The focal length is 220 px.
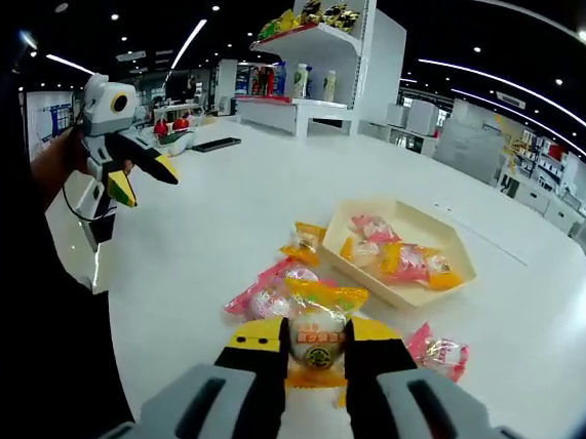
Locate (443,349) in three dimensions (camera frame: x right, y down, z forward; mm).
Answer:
(124, 114, 126)

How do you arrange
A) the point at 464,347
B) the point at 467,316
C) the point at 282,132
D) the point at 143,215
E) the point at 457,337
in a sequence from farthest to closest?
1. the point at 282,132
2. the point at 143,215
3. the point at 467,316
4. the point at 457,337
5. the point at 464,347

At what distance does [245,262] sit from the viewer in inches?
9.54

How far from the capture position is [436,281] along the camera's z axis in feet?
0.650

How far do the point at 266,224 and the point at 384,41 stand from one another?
334.6cm

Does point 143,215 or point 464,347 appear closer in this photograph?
point 464,347

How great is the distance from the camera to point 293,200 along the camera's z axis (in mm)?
378

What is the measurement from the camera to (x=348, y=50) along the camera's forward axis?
0.808 metres

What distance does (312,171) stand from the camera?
51.4 cm

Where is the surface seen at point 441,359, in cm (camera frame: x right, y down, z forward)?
(11.8, 11.9, 11.8)

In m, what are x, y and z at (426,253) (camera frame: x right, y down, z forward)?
(0.164, 0.044, 0.229)

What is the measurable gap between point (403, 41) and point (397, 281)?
3.950 metres

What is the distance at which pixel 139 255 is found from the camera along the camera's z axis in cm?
22.7

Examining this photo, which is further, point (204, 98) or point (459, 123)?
point (204, 98)

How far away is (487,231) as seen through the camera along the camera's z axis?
332mm

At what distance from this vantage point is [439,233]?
0.280 metres

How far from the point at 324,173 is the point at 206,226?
314 millimetres

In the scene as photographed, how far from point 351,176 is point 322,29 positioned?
71.2cm

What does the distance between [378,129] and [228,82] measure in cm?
564.7

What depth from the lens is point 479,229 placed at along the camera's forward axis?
335 millimetres

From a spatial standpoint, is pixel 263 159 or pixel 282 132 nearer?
pixel 263 159

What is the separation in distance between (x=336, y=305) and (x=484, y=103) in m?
7.266

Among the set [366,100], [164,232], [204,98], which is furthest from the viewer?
[204,98]
